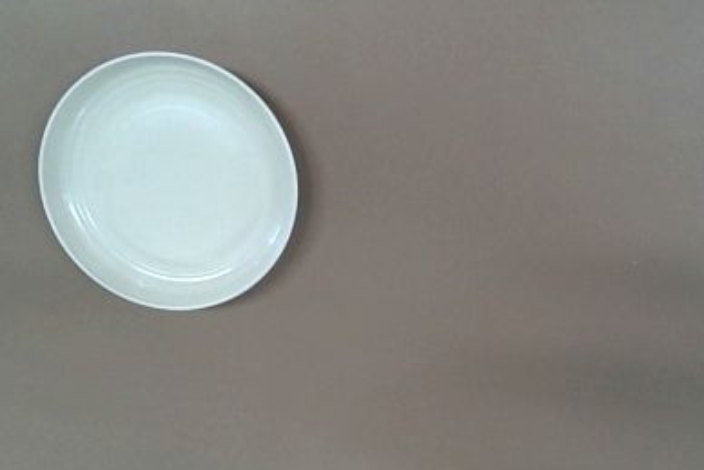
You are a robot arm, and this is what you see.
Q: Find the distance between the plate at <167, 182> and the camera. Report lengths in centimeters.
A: 55.2 cm.
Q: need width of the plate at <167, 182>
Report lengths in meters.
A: 0.198 m.
